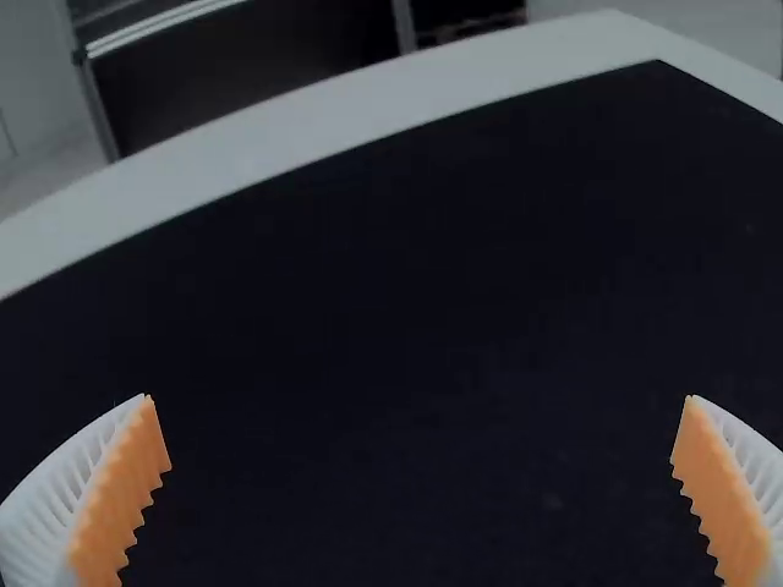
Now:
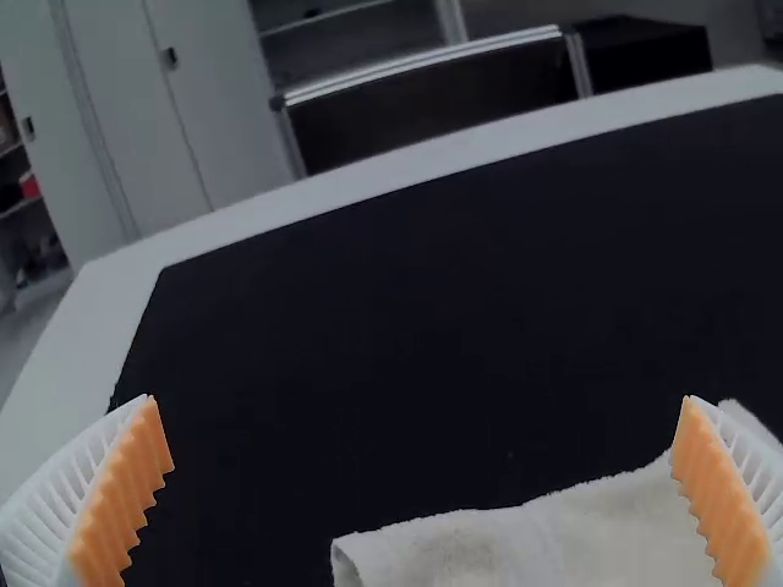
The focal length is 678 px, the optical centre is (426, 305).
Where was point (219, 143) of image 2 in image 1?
[18, 83]
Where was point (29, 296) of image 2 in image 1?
out of view
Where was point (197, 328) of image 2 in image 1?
[37, 416]
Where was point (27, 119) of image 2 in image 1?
out of view
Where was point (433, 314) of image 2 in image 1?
[320, 415]
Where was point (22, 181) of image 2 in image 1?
out of view
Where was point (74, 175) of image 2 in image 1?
out of view
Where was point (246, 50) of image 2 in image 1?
out of view
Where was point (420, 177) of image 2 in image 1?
[248, 169]
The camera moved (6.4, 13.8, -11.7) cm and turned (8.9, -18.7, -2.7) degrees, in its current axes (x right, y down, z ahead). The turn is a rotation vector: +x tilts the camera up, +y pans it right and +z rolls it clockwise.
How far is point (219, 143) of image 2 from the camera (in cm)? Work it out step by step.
Match in image 1: (18, 83)
Lens distortion: too large to triangulate
Estimated depth ≈ 347.6 cm
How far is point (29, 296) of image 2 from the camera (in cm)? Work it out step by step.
Match in image 1: out of view, so can't triangulate
Estimated depth ≈ 367.7 cm
